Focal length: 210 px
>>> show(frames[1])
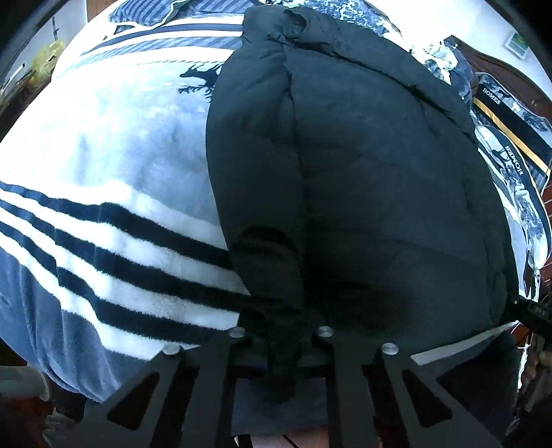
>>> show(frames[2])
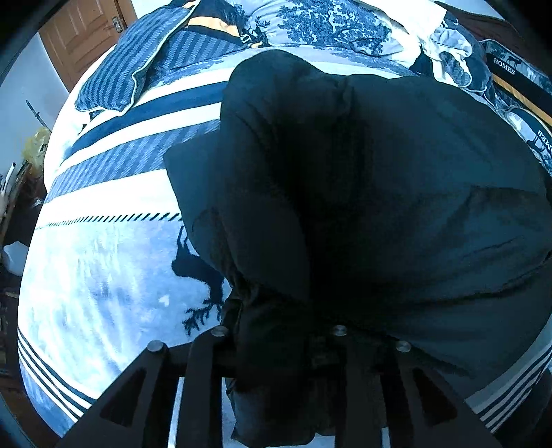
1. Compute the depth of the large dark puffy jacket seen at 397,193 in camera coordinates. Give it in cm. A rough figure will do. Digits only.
12
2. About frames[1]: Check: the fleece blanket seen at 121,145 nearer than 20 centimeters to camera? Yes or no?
yes
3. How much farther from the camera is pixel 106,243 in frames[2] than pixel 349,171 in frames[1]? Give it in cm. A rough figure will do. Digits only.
7
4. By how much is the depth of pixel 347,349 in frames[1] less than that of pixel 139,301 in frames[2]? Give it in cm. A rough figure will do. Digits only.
10
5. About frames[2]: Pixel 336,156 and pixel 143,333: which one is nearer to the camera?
pixel 336,156
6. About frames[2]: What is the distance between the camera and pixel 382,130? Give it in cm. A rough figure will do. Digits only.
12
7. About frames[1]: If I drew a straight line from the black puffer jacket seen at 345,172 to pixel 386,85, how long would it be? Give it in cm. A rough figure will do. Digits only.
21
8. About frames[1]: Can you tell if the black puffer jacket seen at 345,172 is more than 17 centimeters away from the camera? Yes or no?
no
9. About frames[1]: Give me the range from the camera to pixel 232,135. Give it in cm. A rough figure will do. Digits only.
12
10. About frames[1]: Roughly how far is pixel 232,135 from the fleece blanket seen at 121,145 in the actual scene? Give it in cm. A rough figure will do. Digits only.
9
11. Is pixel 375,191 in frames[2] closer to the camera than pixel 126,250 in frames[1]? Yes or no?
no
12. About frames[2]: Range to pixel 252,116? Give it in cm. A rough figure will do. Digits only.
11
